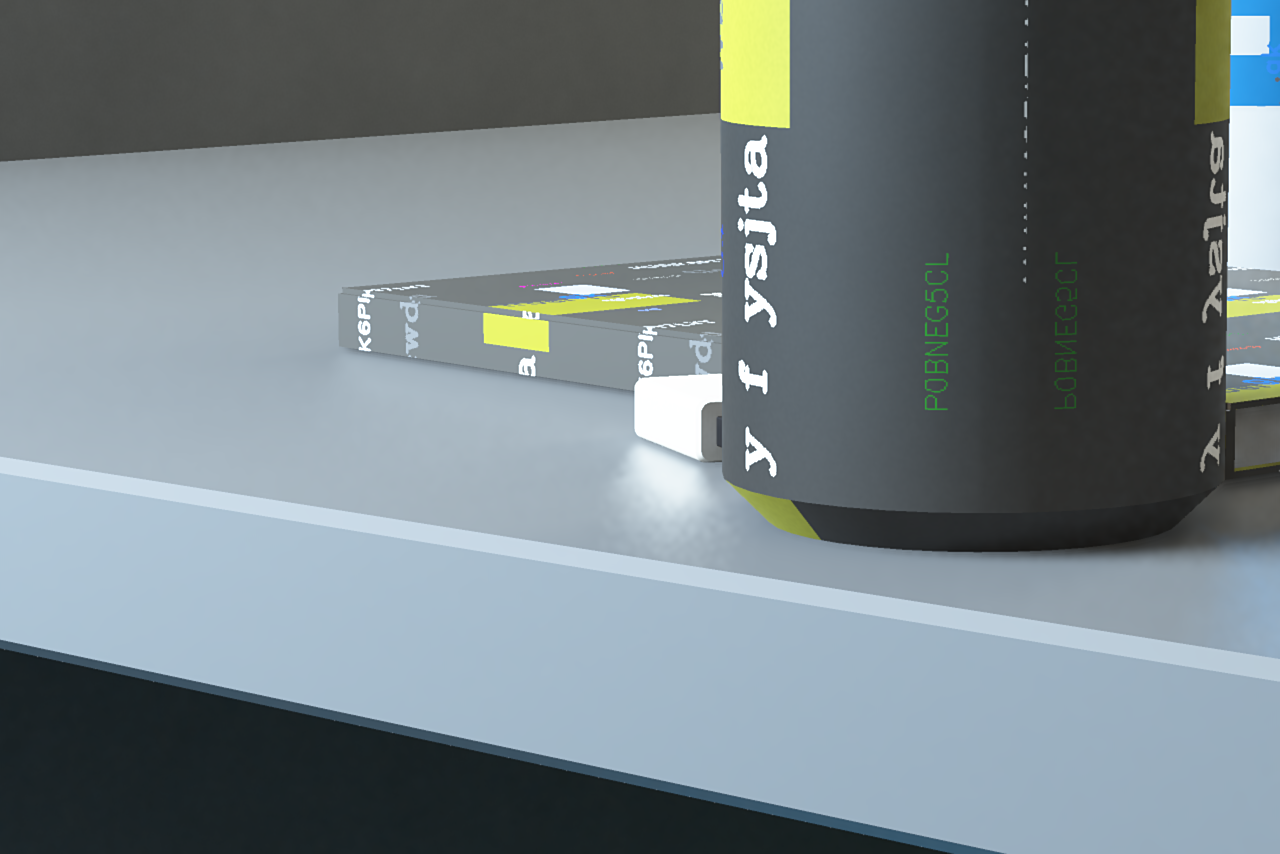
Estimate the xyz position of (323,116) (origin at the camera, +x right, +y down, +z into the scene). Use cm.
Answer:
(-11.0, -10.8, 131.0)

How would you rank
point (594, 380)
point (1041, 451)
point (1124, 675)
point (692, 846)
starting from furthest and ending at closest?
1. point (692, 846)
2. point (594, 380)
3. point (1041, 451)
4. point (1124, 675)

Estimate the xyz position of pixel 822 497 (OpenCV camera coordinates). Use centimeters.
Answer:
(2.3, 0.9, 47.7)

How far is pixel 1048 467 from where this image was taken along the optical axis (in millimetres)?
469

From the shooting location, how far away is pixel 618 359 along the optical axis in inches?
24.95

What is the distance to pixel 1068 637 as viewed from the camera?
0.427 metres

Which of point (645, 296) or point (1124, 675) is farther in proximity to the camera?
point (645, 296)

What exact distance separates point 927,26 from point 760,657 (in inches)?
3.15

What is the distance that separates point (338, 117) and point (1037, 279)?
86.8cm

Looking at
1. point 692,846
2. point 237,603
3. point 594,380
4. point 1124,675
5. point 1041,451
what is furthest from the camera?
point 692,846

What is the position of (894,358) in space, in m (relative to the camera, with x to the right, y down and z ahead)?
(0.032, -0.009, 0.469)

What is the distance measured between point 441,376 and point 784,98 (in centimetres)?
19.2

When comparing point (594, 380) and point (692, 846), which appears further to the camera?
point (692, 846)

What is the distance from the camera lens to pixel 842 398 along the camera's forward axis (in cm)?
47.3

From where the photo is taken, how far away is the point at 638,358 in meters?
0.629

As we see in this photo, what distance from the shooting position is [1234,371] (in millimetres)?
565

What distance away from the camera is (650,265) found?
0.735 meters

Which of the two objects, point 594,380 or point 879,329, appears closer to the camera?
point 879,329

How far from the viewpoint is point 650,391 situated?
0.571 metres

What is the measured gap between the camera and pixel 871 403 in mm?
471

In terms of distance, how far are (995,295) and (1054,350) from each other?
0.034ft

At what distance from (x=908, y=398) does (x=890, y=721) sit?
0.149ft

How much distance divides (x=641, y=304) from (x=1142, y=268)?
203 millimetres
